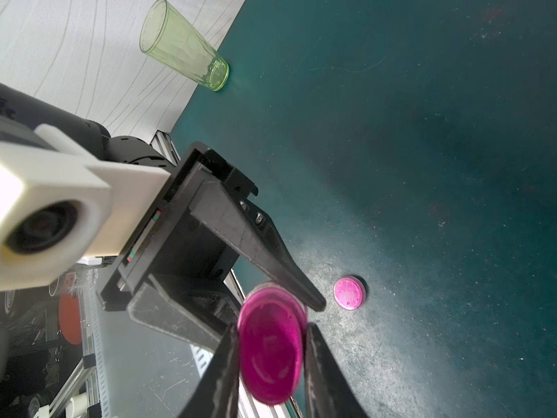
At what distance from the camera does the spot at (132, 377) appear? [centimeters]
The spot at (132, 377) sits 49 centimeters from the camera.
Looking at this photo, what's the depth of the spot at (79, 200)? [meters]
The spot at (79, 200) is at a depth of 0.06 meters.
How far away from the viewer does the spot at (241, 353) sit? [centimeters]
Seen from the camera, the spot at (241, 353) lies at a depth of 9 centimeters.
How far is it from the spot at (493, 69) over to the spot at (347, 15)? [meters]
Measured point to point, the spot at (493, 69) and the spot at (347, 15) are 0.20 meters apart.
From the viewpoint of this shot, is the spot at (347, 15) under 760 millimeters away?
Yes.
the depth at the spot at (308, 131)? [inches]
The z-distance from the camera to the spot at (308, 131) is 13 inches.
